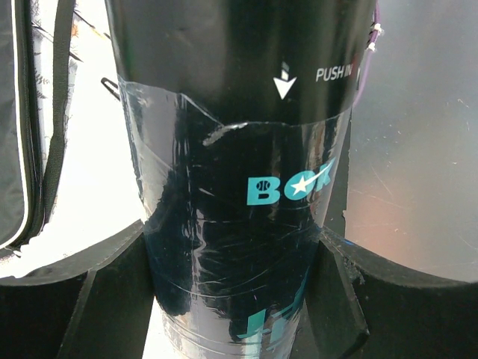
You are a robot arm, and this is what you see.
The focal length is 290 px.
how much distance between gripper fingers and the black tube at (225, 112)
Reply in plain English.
The black tube at (225, 112) sits 0.095 m from the gripper's fingertips.
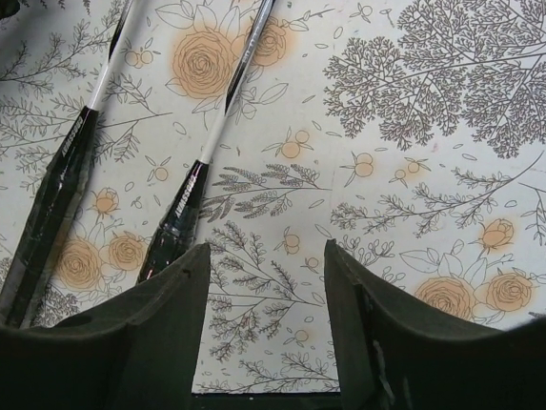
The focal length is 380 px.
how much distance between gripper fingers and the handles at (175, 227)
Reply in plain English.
The handles at (175, 227) sits 0.105 m from the gripper's fingertips.
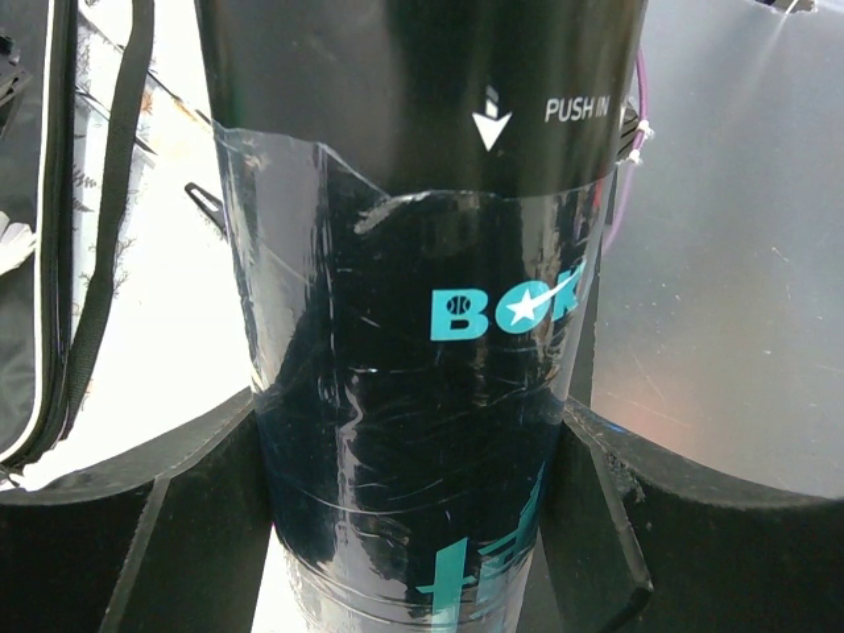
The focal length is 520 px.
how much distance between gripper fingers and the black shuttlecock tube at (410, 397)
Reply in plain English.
The black shuttlecock tube at (410, 397) sits 0.072 m from the gripper's fingertips.
